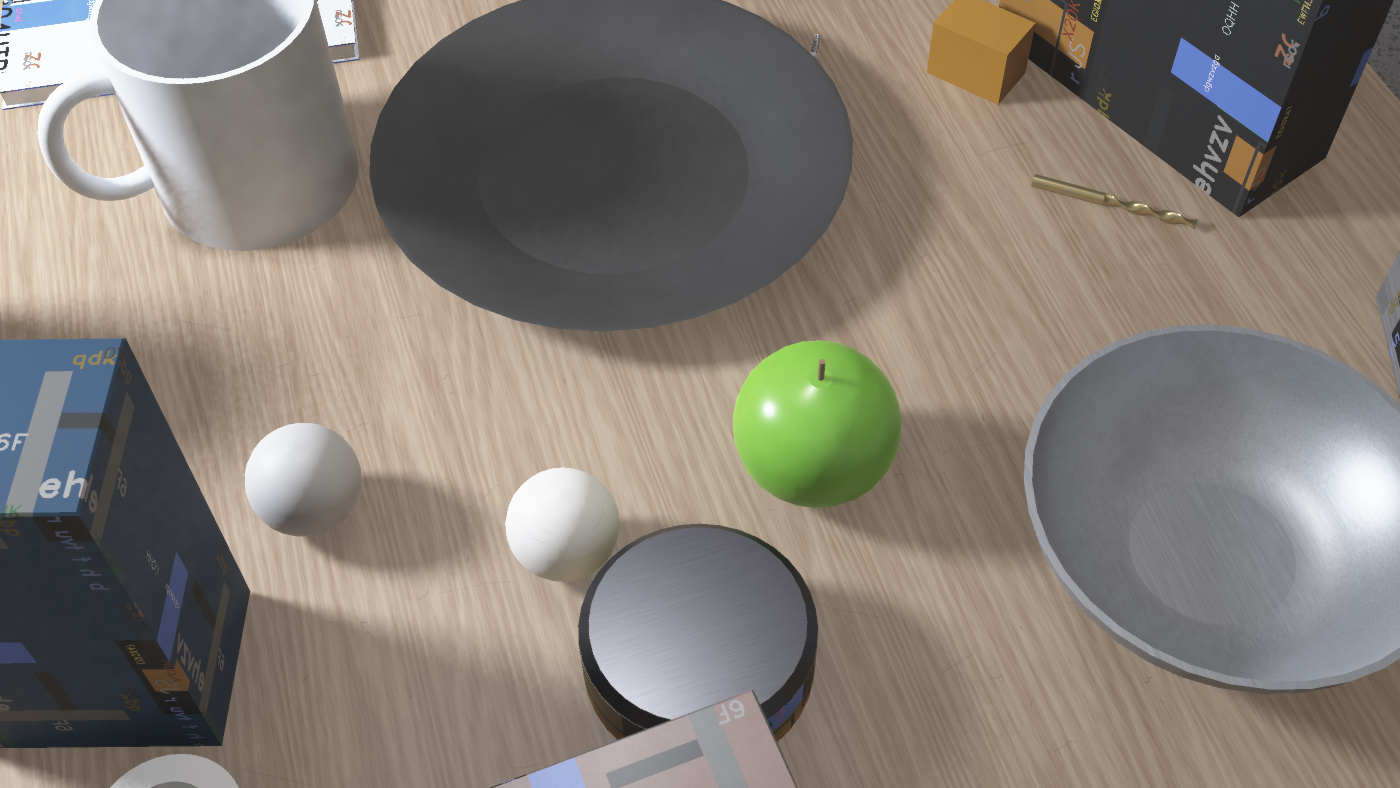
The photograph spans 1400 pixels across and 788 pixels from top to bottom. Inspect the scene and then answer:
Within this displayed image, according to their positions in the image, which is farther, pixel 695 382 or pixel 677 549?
pixel 695 382

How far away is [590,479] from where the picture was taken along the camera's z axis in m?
0.59

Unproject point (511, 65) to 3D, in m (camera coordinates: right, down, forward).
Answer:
(-0.091, -0.158, 0.763)

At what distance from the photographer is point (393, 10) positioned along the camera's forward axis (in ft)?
2.64

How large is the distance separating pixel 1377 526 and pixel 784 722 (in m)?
0.24

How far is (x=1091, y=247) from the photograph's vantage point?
70.6 cm

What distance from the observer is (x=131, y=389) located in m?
0.48

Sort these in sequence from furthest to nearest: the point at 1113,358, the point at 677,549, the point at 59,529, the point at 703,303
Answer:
the point at 703,303 > the point at 1113,358 > the point at 677,549 > the point at 59,529

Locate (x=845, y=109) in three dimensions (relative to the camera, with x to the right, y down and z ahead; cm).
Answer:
(6.7, -13.0, 72.7)

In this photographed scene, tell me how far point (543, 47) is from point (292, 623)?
0.32 m

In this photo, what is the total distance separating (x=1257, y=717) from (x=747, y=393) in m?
0.22

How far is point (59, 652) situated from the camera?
51.1 centimetres

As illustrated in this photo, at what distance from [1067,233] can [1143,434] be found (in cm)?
11.9

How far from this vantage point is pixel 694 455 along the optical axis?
643mm

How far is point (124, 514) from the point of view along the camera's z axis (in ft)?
1.57

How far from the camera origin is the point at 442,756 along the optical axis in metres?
0.57

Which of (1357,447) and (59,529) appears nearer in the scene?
(59,529)
